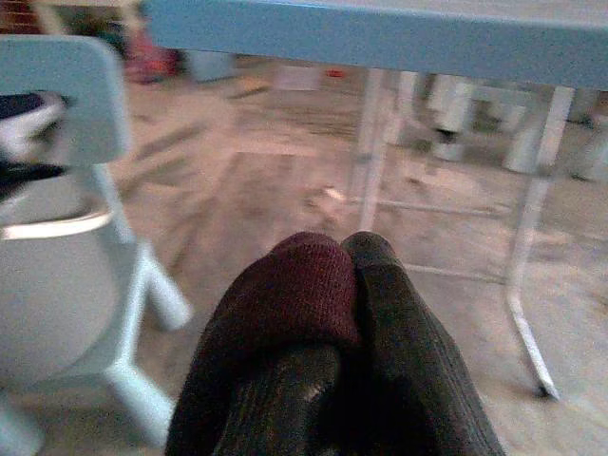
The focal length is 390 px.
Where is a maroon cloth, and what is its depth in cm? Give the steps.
Position in the image: (294, 296)
Edges: (180, 394), (354, 269)
Apparent size = sqrt((354 - 180)^2 + (394 - 269)^2) = 214 px
Physical size ≈ 3.6 cm
Depth = focal length * physical size / apparent size = 390 * 3.6 / 214 = 6.6 cm
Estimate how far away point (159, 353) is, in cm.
87.2
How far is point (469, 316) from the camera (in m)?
0.942
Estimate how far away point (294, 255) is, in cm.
6.9
